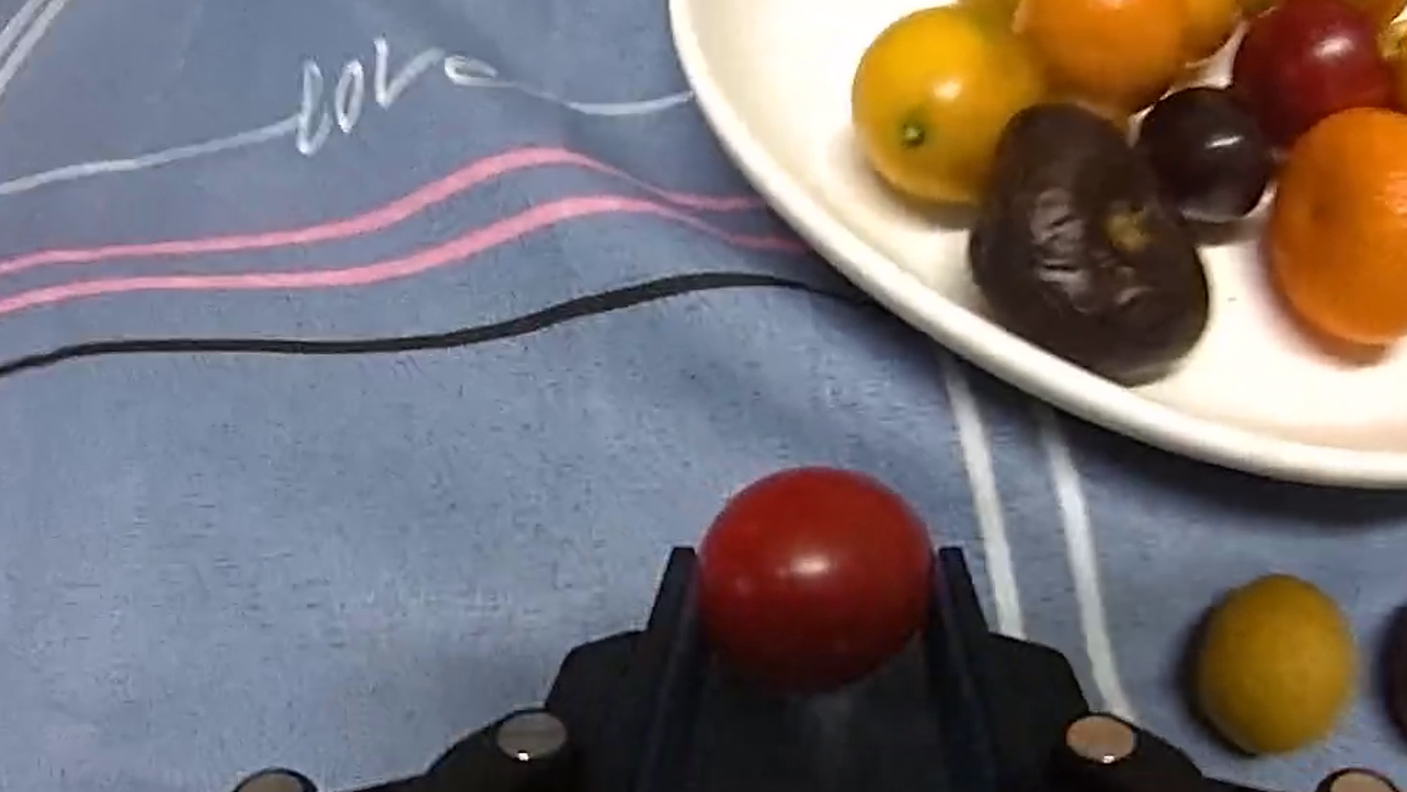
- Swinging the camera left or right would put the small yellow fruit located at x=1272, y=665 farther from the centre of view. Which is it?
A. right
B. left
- B
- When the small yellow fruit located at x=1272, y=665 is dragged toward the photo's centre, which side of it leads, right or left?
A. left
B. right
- A
